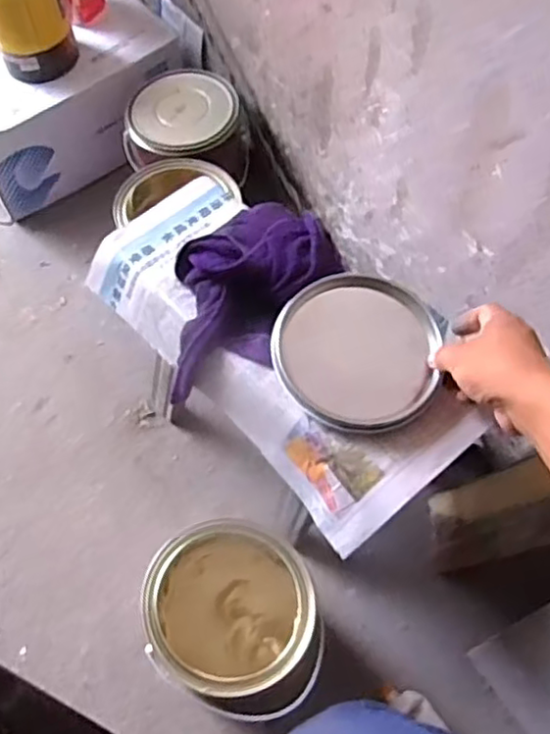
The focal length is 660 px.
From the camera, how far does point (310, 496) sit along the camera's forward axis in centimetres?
60.2

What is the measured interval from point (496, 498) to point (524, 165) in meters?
0.35

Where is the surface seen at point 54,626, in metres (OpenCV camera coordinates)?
(-0.256, 0.301, 0.724)

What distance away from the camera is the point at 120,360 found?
906 mm

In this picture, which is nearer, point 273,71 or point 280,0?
point 280,0

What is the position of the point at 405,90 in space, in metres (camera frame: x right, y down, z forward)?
(0.125, -0.272, 0.689)

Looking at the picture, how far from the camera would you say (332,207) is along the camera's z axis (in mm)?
917

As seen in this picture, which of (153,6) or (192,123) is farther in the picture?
(153,6)

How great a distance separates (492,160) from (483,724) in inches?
22.30

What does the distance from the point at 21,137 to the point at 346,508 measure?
2.325 ft

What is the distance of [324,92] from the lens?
80.6 cm

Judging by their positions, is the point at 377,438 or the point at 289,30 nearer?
the point at 377,438

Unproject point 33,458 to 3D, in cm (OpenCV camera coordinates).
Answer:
(-31.5, 12.0, 82.2)

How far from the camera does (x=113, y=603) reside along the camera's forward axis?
29.32 inches

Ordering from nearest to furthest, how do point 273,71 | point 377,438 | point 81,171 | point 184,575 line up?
point 377,438 → point 184,575 → point 273,71 → point 81,171

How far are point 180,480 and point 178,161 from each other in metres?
0.42

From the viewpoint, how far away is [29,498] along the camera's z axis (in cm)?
79.7

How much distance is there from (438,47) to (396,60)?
61 mm

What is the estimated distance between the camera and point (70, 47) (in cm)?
95.2

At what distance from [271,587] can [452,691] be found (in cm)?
21.9

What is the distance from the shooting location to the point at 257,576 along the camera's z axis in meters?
0.75

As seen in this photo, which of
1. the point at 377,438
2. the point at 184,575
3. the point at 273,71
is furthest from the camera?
the point at 273,71

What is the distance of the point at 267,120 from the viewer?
3.080ft
